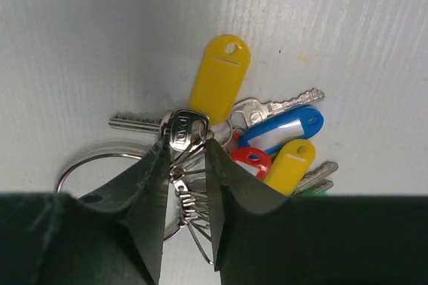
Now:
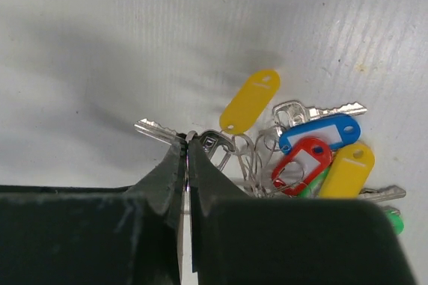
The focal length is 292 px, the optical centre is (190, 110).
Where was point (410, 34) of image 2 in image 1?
[348, 16]
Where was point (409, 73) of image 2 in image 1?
[348, 58]
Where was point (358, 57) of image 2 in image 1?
[298, 45]
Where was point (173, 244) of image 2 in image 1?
on the gripper
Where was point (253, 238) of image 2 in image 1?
on the gripper
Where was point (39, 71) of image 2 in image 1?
out of view
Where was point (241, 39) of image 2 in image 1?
[162, 37]
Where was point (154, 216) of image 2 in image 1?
on the gripper
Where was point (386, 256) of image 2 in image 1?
on the gripper
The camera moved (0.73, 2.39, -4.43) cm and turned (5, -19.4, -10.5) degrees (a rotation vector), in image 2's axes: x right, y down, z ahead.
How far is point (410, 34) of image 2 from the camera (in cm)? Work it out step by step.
Match in image 1: (348, 16)
Lens distortion: small
Without the rotation = (348, 16) rotated by (-5, 19.4, 10.5) degrees = (524, 68)
Shift in x = 524 - 410 = 114 px
Pixels from centre = 524 - 190 = 334 px
Depth = (focal length · move right - pixels from centre · move ahead) / shift = (292 · 0.73 - 334 · (-4.43)) / 114 = (213.16 - (-1479.62)) / 114 = 1692.78 / 114 = 14.8 cm
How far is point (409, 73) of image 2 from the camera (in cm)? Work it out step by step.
Match in image 1: (348, 58)
Lens distortion: small
Without the rotation = (348, 58) rotated by (-5, 19.4, 10.5) degrees = (517, 121)
Shift in x = 517 - 409 = 108 px
Pixels from centre = 517 - 190 = 327 px
Depth = (focal length · move right - pixels from centre · move ahead) / shift = (292 · 0.73 - 327 · (-4.43)) / 108 = (213.16 - (-1448.61)) / 108 = 1661.77 / 108 = 15.4 cm
